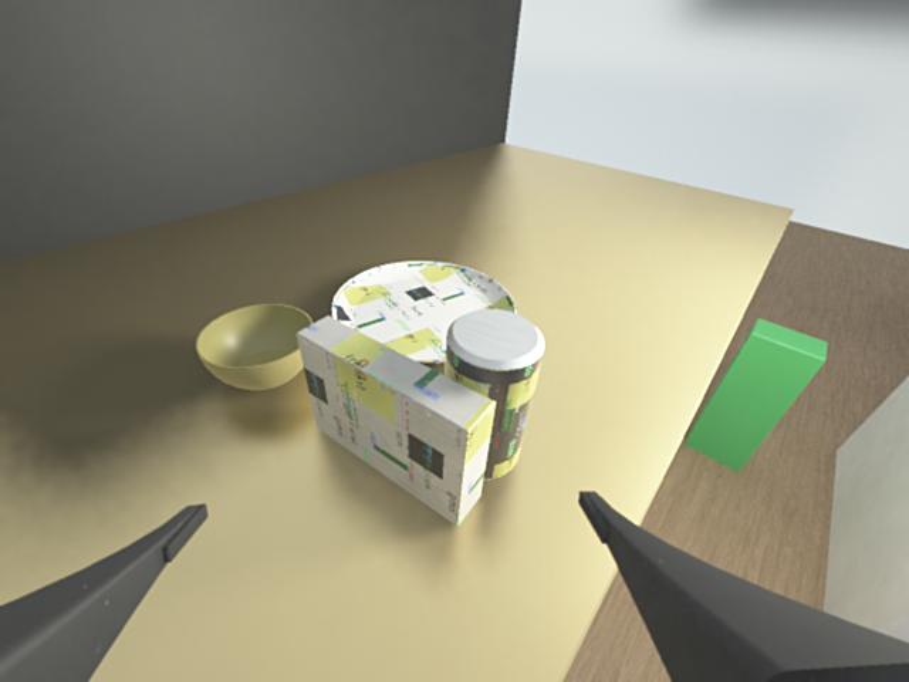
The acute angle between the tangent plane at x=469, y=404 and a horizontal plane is 0 degrees.
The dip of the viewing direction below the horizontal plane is 37 degrees.
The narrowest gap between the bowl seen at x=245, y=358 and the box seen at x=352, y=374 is 1.7 in.
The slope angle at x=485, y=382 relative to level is 90 degrees.
